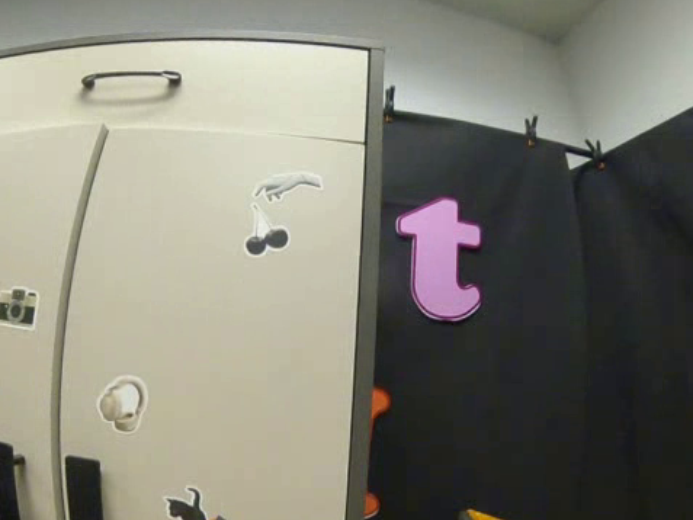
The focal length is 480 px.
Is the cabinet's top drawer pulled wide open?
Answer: No, the top drawer is shut.
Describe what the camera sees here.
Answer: A pale cabinet with dark edging and black-and-white stickers on its doors fills the left side. To the right, black cloth hangs from clips in front of a light wall, with a purple letter t on it. Parts of an orange shape and a yellow shape show lower down.
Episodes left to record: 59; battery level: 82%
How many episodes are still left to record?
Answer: 59 episodes
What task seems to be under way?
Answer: Unclear; no handling is visible, just a view of a cabinet.
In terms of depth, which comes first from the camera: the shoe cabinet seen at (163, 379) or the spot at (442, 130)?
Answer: shoe cabinet seen at (163, 379)
